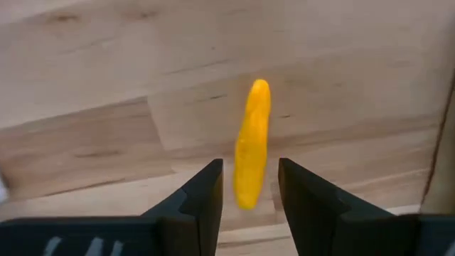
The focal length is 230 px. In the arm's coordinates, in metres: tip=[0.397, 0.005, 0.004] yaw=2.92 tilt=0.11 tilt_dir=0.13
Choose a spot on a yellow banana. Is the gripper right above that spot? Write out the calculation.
Yellow banana: at (252, 141)
Going straight down, the gripper lands at: (254, 167)
Offset right in the image: about -0.002 m
Offset up in the image: about 0.013 m
Image right, in the arm's axes = (cos(yaw), sin(yaw)) = (cos(2.92), sin(2.92)) = (-0.976, 0.220)
Image up, in the arm's axes = (-sin(yaw), cos(yaw)) = (-0.220, -0.976)
Move = offset right * image right + offset up * image up = -0.002 * (-0.976, 0.220) + 0.013 * (-0.220, -0.976) = (-0.001, -0.013) m
Target = tip + move = (0.397, 0.005) + (-0.001, -0.013) = (0.396, -0.008) m
Length of the move = sqrt((-0.001)^2 + (-0.013)^2) = 0.013 m
Lined up (within 0.02 m)? 0.013 < 0.02, so yes
